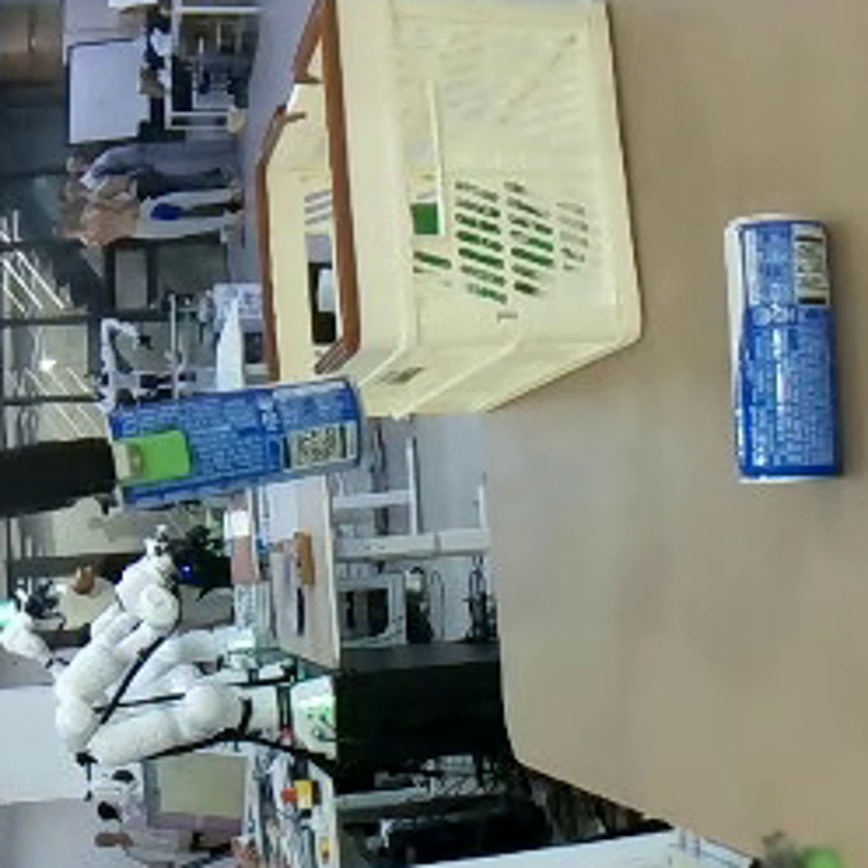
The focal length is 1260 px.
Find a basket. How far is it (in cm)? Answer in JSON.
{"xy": [439, 169], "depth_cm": 79.3}
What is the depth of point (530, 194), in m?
0.81
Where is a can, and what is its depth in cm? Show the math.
Location: (775, 250)
Edges: (774, 213), (790, 479)
Span in the image = sqrt((790 - 774)^2 + (479 - 213)^2) = 266 px
Physical span ≈ 13.1 cm
Depth = focal length * physical span / span in the image = 1260 * 13.1 / 266 = 62.1 cm
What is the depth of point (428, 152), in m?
0.79
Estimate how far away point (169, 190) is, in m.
5.36
